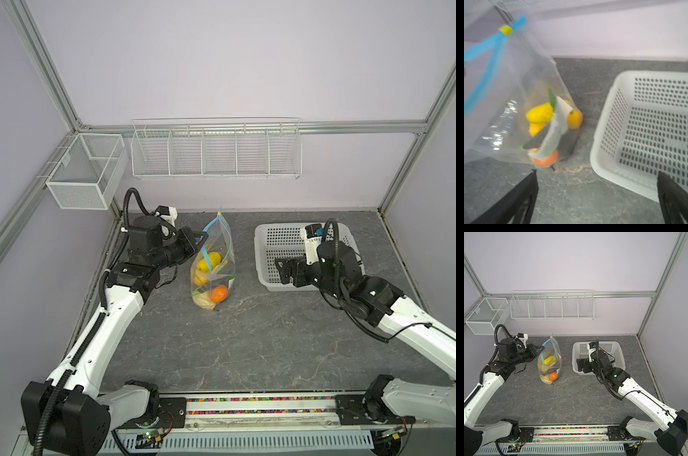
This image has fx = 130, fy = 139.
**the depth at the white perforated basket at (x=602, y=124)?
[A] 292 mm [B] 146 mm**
A

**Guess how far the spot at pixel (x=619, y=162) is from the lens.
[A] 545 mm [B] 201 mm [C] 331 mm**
C

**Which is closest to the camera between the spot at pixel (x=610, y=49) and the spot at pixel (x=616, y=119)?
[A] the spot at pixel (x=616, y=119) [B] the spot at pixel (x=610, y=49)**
A

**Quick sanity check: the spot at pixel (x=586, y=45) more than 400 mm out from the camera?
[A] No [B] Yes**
B

